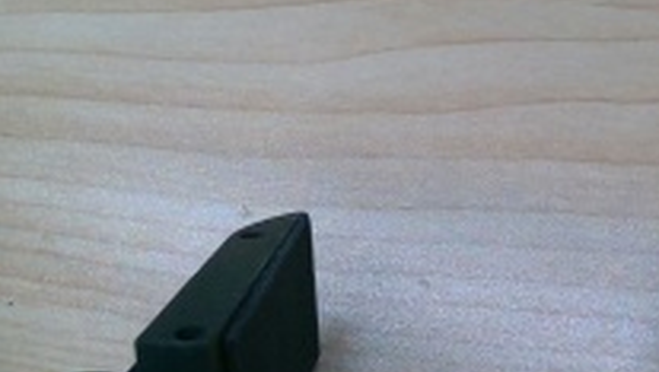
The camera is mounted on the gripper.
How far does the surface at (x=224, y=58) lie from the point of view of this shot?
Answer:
14.3 cm
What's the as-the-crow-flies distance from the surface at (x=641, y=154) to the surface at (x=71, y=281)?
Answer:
9.9 cm
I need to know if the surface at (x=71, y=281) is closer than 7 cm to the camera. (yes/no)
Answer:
no
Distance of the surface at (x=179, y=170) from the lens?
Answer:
13.0 cm
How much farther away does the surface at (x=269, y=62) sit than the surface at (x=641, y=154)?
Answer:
2.4 cm
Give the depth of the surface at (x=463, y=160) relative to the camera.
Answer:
12.2 cm
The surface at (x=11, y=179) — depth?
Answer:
13.4 cm
